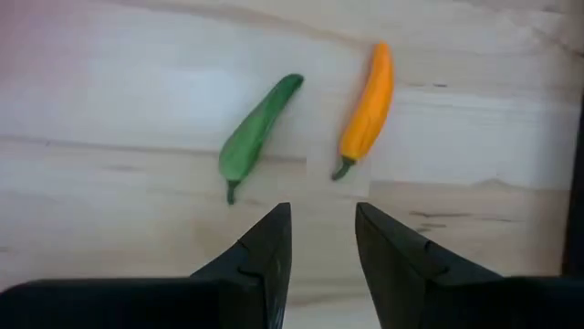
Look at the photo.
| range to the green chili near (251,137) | 0.13 m |
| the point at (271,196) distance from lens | 0.14 m |
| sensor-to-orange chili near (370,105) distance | 0.13 m |
